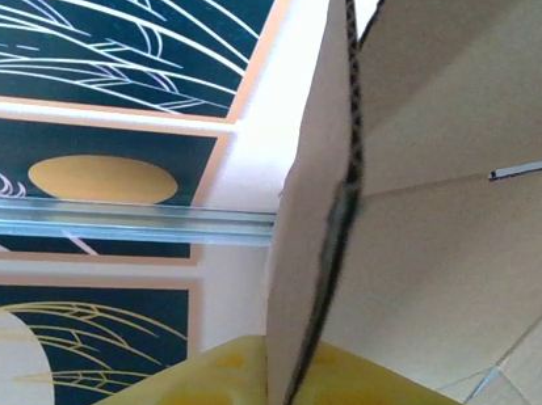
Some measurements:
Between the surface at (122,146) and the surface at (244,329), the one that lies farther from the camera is the surface at (244,329).
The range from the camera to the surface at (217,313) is 730 mm.
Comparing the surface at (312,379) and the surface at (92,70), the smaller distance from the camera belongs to the surface at (312,379).
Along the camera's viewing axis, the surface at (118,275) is 713 mm out.
